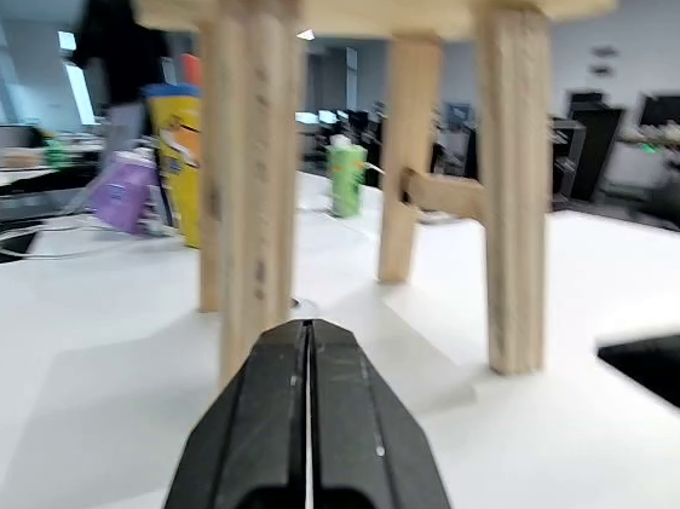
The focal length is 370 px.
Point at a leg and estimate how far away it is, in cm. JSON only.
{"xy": [514, 56], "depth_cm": 19.1}
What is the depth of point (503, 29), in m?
0.187
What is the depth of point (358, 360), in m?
0.075
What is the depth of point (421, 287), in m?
0.395
